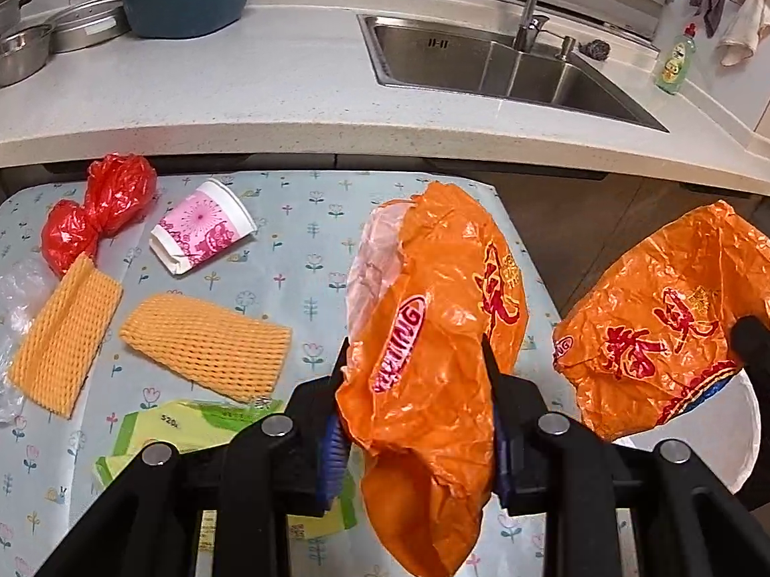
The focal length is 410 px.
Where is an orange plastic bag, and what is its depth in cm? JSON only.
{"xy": [440, 341], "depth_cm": 9.1}
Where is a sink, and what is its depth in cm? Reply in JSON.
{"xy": [500, 65], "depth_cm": 91.8}
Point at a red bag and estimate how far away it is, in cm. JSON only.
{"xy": [98, 213], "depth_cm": 32.0}
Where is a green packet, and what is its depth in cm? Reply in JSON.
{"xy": [172, 428], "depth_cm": 20.3}
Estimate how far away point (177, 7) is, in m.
0.53
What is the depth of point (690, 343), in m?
0.16
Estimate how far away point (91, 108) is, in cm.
39.1
